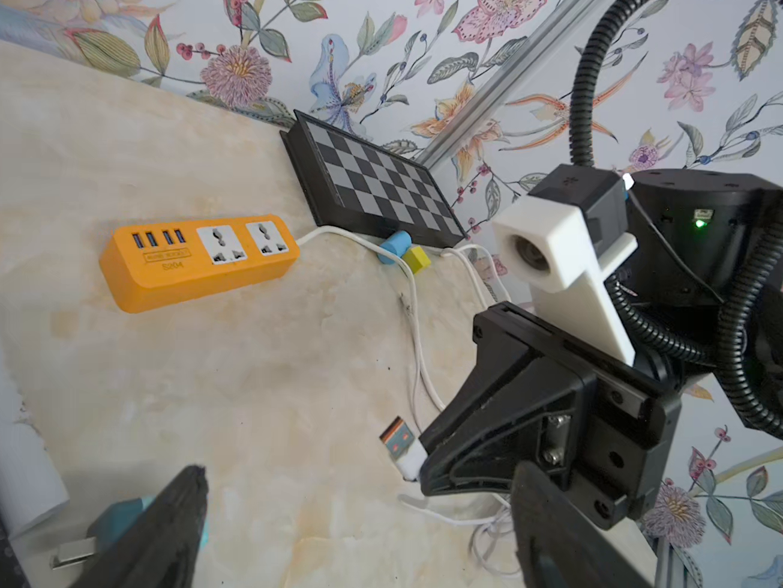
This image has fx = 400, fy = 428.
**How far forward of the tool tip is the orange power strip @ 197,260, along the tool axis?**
20.5 cm

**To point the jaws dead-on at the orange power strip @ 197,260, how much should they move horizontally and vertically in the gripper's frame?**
left by 12.2 cm and down by 4.8 cm

